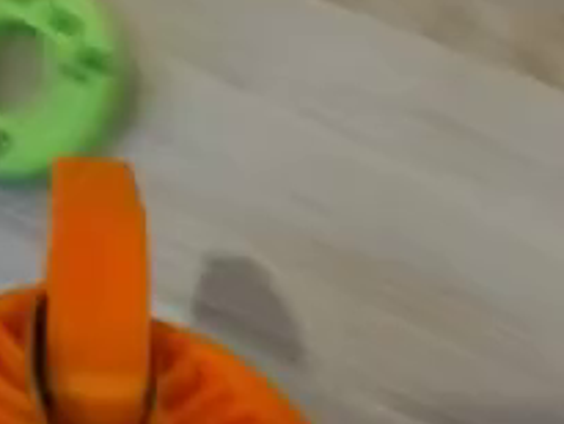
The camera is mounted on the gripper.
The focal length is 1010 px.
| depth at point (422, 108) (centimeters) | 42.4 |
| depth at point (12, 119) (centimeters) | 40.7 |
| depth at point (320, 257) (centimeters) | 40.9 |
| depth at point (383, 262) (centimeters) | 41.0 |
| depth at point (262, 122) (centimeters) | 42.1 |
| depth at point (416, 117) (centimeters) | 42.3 |
